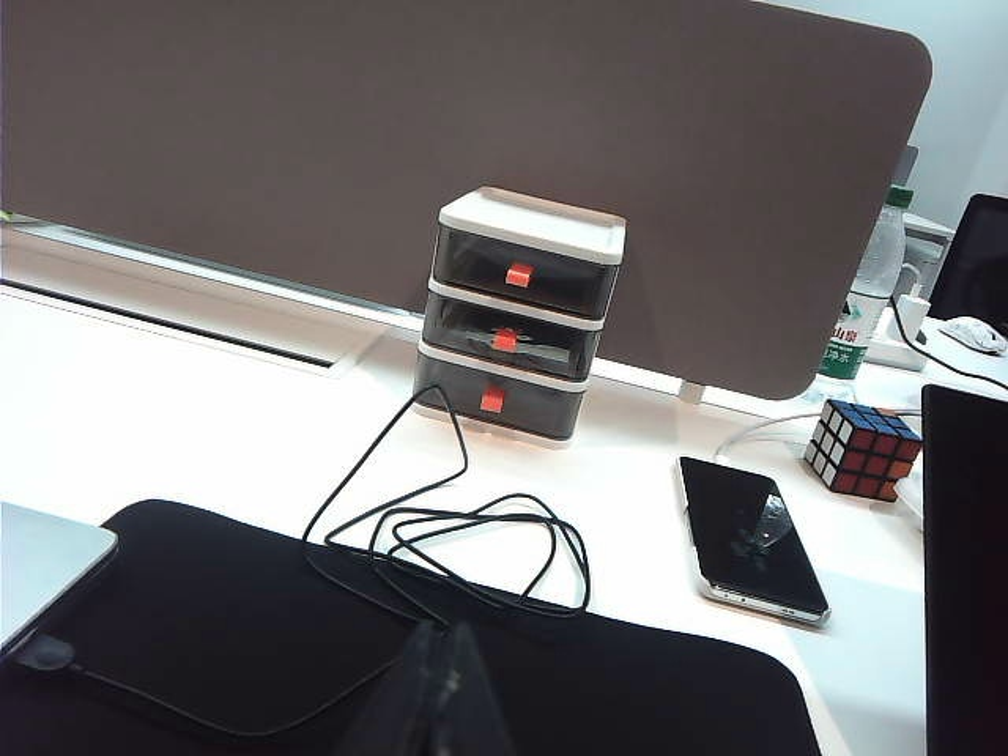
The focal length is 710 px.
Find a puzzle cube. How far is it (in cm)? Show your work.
Location: (859, 446)
Edges: (845, 494), (879, 409)
Size in pixels = √((879 - 845)² + (494 - 409)²) = 92 px
Actual size ≈ 7.6 cm
Distance = focal length × actual size / size in pixels = 710 × 7.6 / 92 = 58.7 cm
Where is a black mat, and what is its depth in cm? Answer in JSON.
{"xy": [237, 615], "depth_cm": 32.3}
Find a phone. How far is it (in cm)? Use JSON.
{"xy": [755, 541], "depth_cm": 46.1}
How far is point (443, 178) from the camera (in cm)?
64.8
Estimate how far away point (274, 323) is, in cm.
66.0
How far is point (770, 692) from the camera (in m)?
0.347
